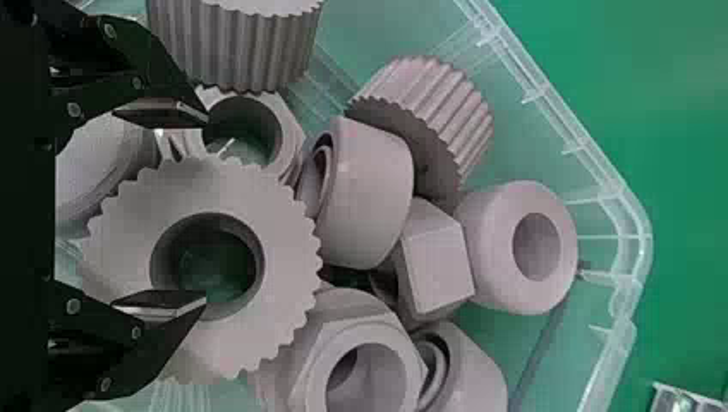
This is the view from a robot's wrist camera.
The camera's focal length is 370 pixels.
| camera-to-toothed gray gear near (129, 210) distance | 16.2cm |
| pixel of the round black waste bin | can't see any round black waste bin |
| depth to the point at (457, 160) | 24.1cm |
